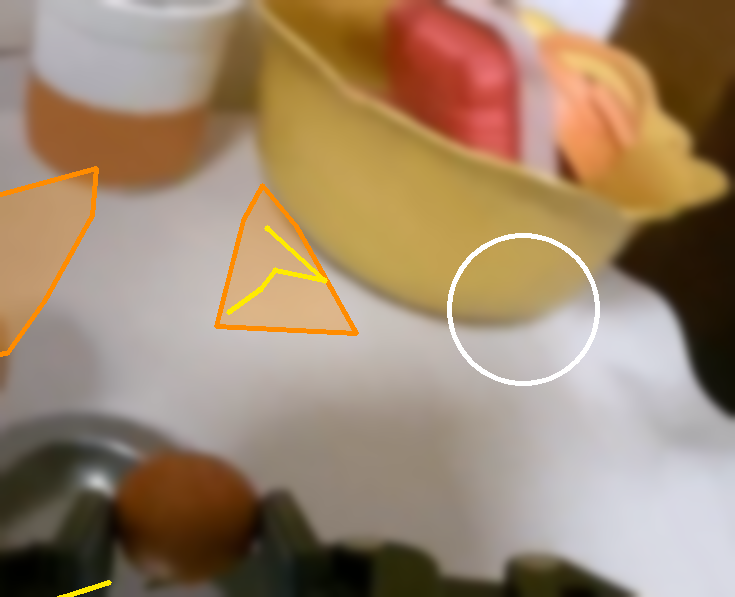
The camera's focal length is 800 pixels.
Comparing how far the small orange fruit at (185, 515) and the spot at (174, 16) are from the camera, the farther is the spot at (174, 16).
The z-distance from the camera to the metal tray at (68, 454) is 22.2 centimetres.
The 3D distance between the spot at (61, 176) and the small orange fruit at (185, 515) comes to 23.7 centimetres.
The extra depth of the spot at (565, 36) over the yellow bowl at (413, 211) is 6.8 centimetres.
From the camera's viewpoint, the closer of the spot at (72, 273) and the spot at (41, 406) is the spot at (41, 406).
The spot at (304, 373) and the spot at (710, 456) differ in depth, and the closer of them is the spot at (304, 373).
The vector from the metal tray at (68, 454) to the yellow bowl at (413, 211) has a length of 14.5 centimetres.
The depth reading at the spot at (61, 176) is 32.7 centimetres.
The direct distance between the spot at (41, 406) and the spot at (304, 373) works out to 9.9 centimetres.
